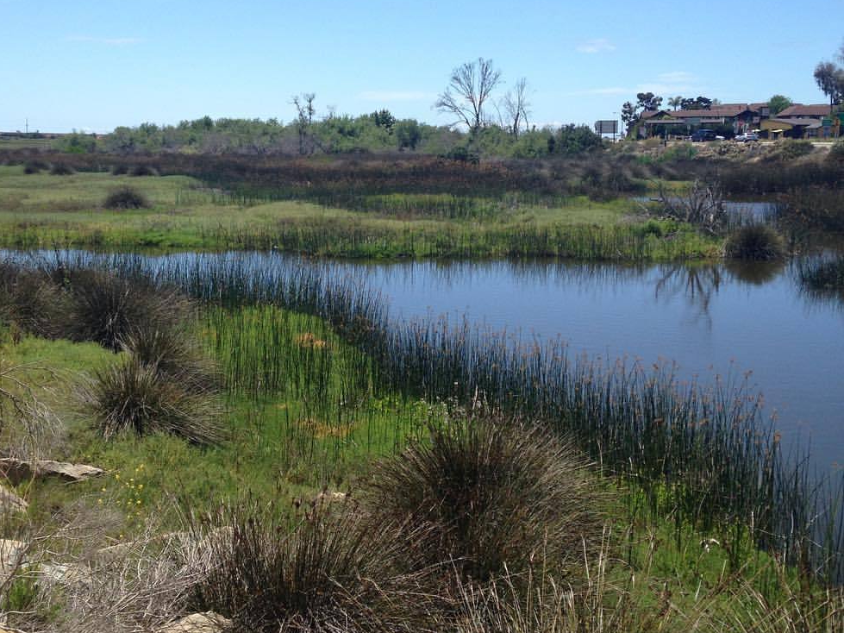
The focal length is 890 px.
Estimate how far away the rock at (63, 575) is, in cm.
459.8
